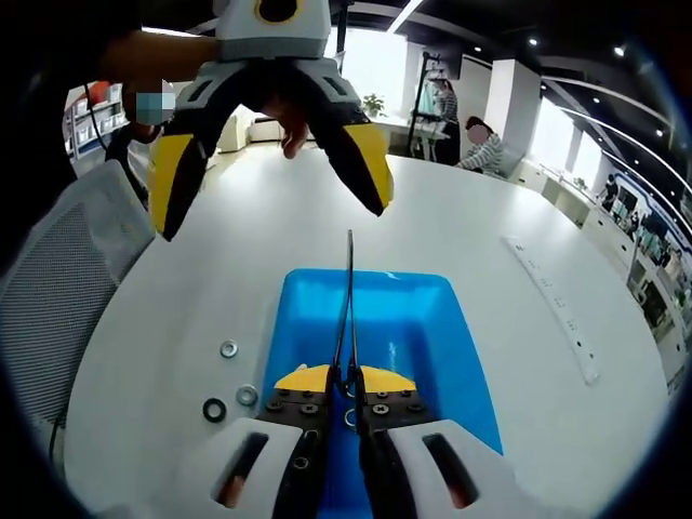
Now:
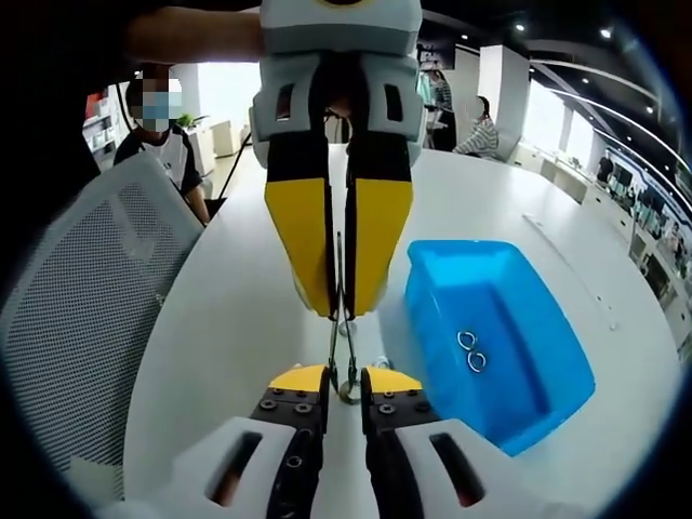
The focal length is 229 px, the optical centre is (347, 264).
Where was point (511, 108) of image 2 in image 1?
[519, 124]
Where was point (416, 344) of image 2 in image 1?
hidden
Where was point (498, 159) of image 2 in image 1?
[501, 175]
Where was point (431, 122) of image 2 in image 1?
[432, 132]
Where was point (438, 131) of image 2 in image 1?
[440, 142]
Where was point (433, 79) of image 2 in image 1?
[440, 89]
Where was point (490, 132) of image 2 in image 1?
[496, 148]
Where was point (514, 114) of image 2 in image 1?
[521, 129]
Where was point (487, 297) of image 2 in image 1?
[406, 338]
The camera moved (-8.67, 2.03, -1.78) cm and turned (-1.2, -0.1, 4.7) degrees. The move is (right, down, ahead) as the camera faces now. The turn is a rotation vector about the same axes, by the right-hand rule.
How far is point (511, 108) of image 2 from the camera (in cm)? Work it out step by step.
Same point in image 1: (519, 124)
Lens distortion: too large to triangulate
Depth ~ 247.0 cm
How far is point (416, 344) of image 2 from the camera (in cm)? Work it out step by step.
Same point in image 1: hidden, so can't triangulate
Depth ~ 16.7 cm
